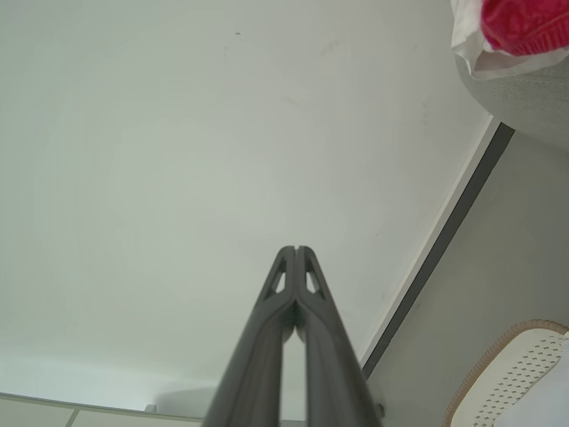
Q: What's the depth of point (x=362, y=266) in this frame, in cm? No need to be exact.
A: About 76 cm from the camera.
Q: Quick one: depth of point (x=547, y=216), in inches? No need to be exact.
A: About 19 in.
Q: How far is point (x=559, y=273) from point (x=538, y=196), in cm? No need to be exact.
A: Close to 15 cm.
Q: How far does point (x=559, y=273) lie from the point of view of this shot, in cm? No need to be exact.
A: 45 cm, roughly.
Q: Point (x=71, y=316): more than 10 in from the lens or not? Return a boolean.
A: True
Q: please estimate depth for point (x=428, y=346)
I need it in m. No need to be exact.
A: It's about 0.72 m away.
